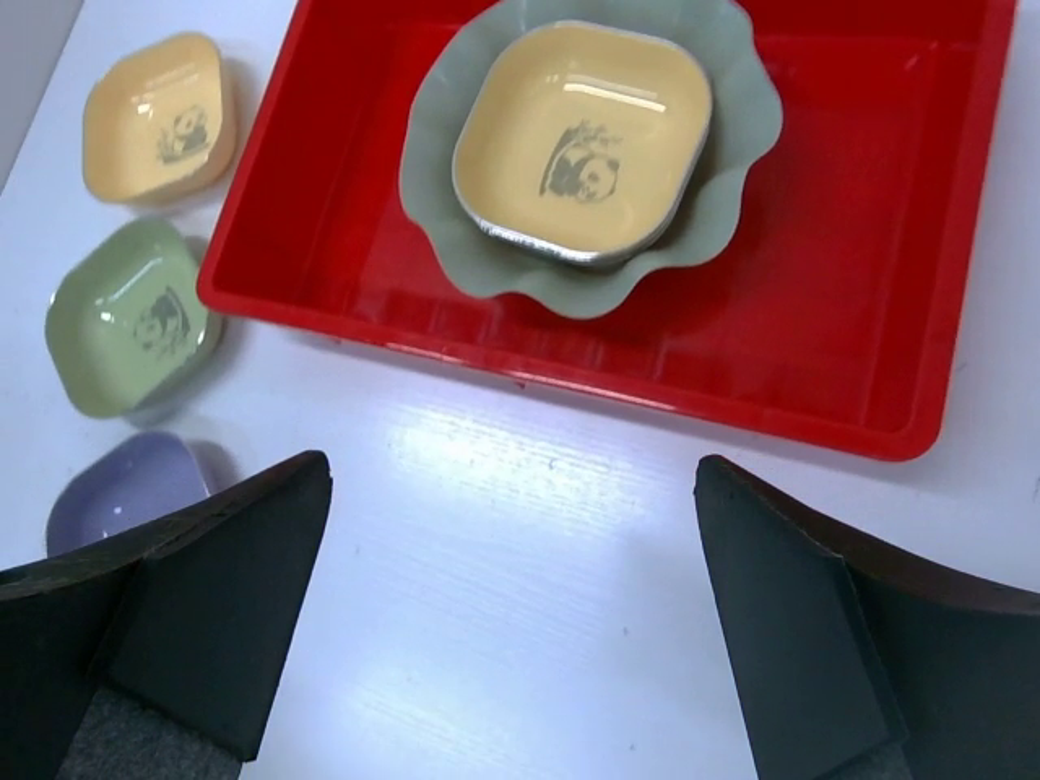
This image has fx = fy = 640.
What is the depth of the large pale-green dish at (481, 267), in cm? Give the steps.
Actual size ~ 21.1 cm
Opposite edges: (403, 159), (756, 159)
Size in pixels = 756 - 403 = 353 px
Depth = focal length * actual size / size in pixels = 640 * 21.1 / 353 = 38.3 cm
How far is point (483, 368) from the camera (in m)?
0.351
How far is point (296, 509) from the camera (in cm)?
12.9
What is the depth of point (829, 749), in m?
0.082
